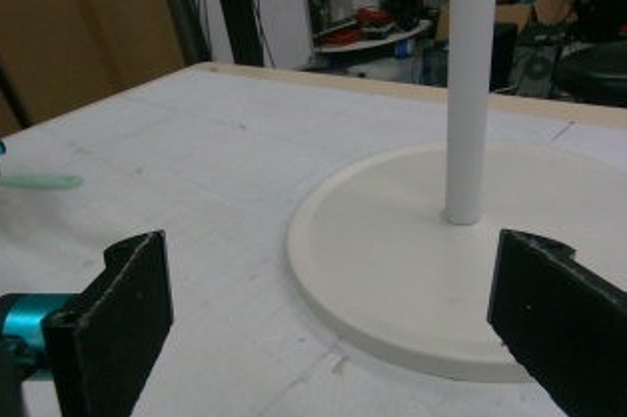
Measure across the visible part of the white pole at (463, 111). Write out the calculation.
Real size ≈ 1.7 cm
Endpoints: (448, 111), (485, 113)
Size in pixels = √((485 - 448)² + (113 - 111)²) = 37 px
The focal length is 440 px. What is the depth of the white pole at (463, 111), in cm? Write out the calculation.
Depth = focal length · real size / size in pixels = 440 · 1.7 / 37 = 20.2 cm
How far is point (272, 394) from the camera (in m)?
0.191
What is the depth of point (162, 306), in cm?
9.8
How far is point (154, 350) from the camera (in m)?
0.092
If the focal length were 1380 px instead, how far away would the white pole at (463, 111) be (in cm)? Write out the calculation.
Depth = focal length · real size / size in pixels = 1380 · 1.7 / 37 = 63.4 cm
